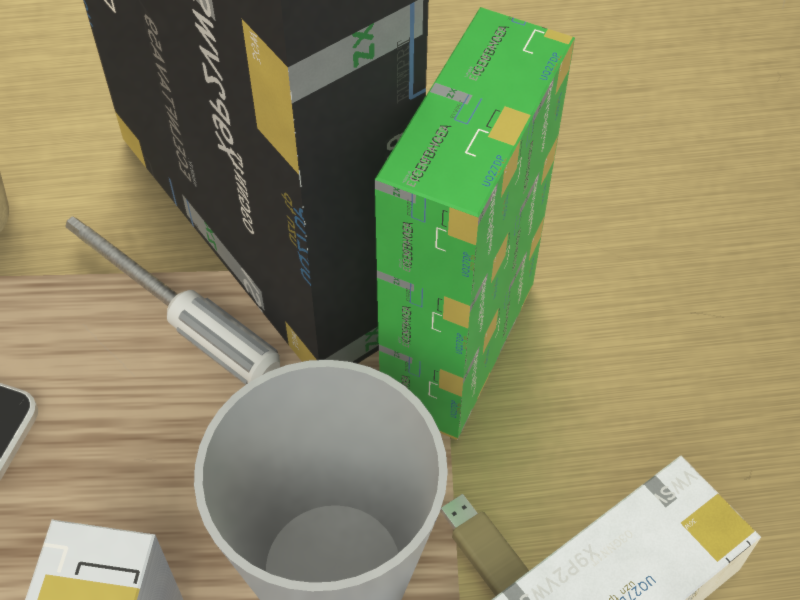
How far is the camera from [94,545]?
428mm

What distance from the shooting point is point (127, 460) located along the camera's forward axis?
54.3 cm

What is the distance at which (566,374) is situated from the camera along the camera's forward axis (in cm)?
56.9

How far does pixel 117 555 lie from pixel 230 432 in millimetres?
60

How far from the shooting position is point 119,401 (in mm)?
559

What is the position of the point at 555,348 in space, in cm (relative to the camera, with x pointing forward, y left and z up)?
(57.7, -7.5, -2.3)

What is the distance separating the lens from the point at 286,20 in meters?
0.371

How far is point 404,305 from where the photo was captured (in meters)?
0.475

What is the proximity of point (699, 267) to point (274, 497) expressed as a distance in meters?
0.247

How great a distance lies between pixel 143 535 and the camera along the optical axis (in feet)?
1.412

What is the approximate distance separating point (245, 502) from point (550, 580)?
0.409ft

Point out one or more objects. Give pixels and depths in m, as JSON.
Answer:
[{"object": "cup", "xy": [322, 482], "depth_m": 0.512}, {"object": "box", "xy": [467, 211], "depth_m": 0.409}]

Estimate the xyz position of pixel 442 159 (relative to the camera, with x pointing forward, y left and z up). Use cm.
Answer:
(42.1, -1.5, 4.9)

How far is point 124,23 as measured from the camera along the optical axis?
1.720 feet

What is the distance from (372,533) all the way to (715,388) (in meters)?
0.177

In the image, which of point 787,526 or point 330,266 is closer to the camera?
point 330,266

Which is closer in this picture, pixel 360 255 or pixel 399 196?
pixel 399 196
